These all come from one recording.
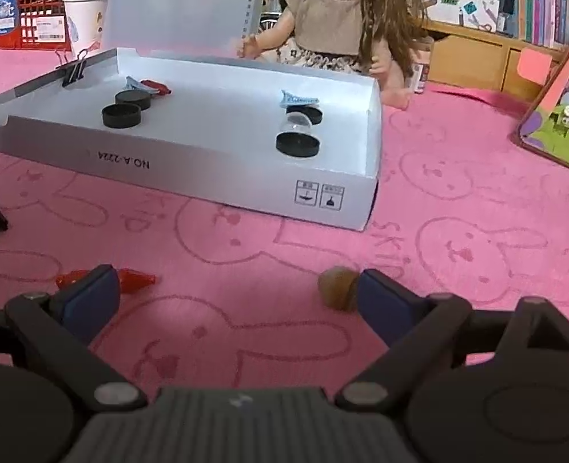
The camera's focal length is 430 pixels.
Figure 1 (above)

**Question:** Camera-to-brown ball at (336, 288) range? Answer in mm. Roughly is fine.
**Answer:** 191 mm.

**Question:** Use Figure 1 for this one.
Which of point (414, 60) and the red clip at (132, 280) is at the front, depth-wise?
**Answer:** The red clip at (132, 280).

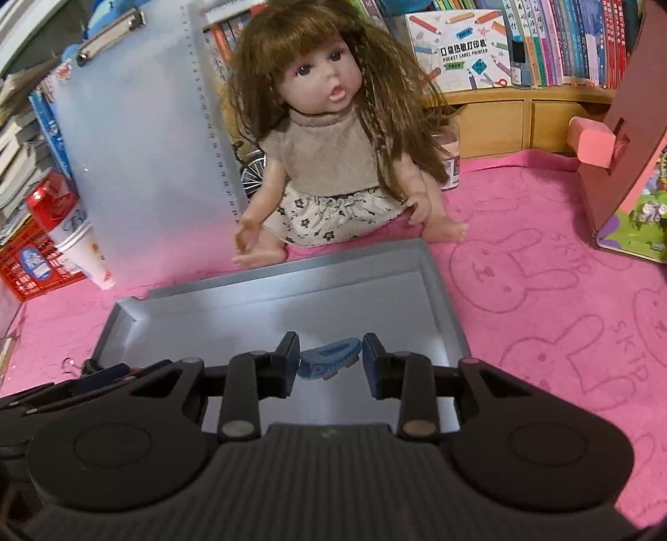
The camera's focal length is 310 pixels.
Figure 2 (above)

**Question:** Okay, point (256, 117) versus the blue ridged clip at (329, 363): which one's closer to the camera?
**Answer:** The blue ridged clip at (329, 363).

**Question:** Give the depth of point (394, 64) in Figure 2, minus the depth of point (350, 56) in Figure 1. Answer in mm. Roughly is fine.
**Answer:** -260 mm.

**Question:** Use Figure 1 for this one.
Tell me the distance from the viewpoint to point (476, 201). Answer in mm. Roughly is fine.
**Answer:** 292 mm.

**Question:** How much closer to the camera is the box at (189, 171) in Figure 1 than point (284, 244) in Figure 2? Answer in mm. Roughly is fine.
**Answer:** 55 mm.

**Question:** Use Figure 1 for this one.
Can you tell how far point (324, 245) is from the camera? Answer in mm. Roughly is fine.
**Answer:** 234 mm.

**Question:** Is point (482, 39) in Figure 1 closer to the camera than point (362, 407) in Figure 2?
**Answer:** No.

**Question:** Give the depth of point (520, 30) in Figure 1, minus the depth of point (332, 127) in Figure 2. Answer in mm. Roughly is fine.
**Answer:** 241 mm.

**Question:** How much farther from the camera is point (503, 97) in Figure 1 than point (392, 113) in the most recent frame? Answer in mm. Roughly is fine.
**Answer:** 274 mm.

